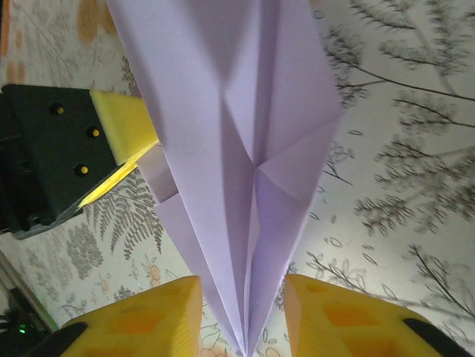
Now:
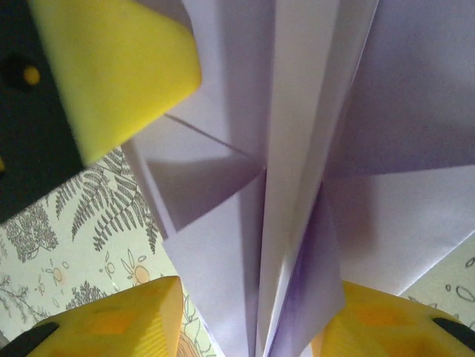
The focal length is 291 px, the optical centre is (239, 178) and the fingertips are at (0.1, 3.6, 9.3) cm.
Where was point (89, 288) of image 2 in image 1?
[124, 291]
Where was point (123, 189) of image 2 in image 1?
[139, 210]
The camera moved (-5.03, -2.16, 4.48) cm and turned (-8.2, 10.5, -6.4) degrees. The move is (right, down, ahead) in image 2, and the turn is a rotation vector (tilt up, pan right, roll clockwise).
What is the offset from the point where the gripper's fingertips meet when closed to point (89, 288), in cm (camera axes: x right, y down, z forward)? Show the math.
Same point in image 1: (124, 291)
Lens distortion: small
Corrected for the turn = (124, 291) rotated by (8.2, -10.5, 6.4) degrees = (53, 237)
Disparity in y = 237 - 288 = -51 px
Pixels from centre = 237 - 178 = 59 px
Depth = (focal length · move down - pixels from centre · move ahead) / disparity = (291 · (-2.16) - 59 · 4.48) / (-51) = (-628.56 - 264.32) / (-51) = -892.88 / (-51) = 17.5 cm
Right of the camera ≈ -9.2 cm
Down from the camera ≈ 6.7 cm
Offset = (right, down, depth) - fingertips = (-9.2, 6.7, 17.5) - (0.1, 3.6, 9.3) = (-9.3, 3.1, 8.2) cm
Is that point where the fingertips would close? no
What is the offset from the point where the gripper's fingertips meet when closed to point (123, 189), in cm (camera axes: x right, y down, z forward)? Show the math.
Same point in image 1: (139, 210)
Lens distortion: small
Corrected for the turn = (139, 210) rotated by (8.2, -10.5, 6.4) degrees = (74, 154)
Disparity in x = 74 - 123 = -49 px
Pixels from centre = 74 - 239 = -165 px
Depth = (focal length · move right - pixels from centre · move ahead) / disparity = (291 · (-5.03) - (-165) · 4.48) / (-49) = (-1463.73 - (-739.2)) / (-49) = -724.53 / (-49) = 14.8 cm
Right of the camera = (x - centre x) · depth / focal length = (123 - 239) · 14.8 / 291 = -5.9 cm
Down from the camera = (y - centre y) · depth / focal length = (189 - 178) · 14.8 / 291 = 0.6 cm
Offset = (right, down, depth) - fingertips = (-5.9, 0.6, 14.8) - (0.1, 3.6, 9.3) = (-6.0, -3.0, 5.5) cm
Is that point where the fingertips would close? no
